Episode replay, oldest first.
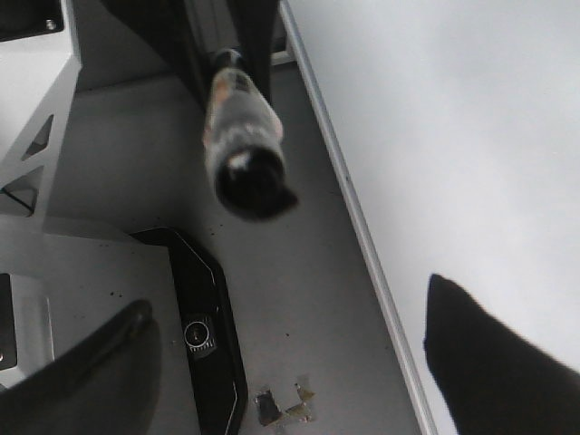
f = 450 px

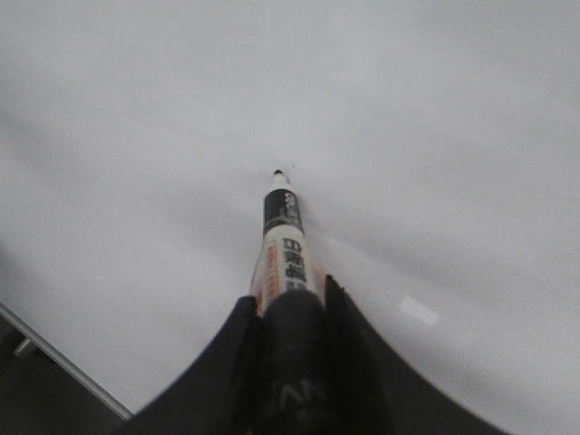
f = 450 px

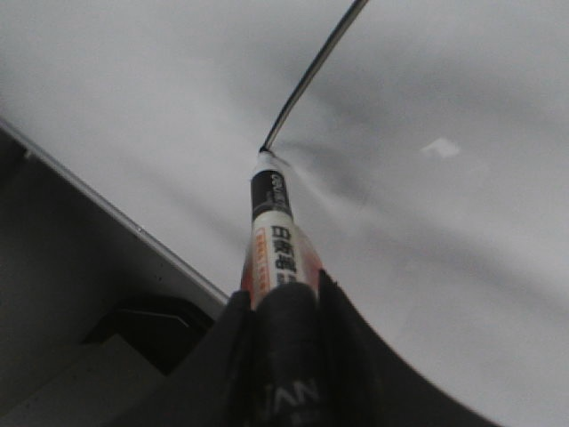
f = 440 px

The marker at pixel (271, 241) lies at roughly 14 centimetres from the camera.
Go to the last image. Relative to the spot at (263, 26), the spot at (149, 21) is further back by 3 centimetres.
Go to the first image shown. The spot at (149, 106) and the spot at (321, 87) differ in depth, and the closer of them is the spot at (321, 87).
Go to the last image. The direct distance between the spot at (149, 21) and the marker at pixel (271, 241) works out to 12 centimetres.
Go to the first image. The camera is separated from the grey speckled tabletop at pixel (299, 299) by 112 centimetres.
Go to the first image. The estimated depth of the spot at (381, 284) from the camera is 44 centimetres.
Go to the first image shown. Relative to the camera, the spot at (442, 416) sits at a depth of 39 centimetres.
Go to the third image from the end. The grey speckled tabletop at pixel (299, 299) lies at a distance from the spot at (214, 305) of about 23 centimetres.
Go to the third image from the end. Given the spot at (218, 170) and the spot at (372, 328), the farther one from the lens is the spot at (372, 328).
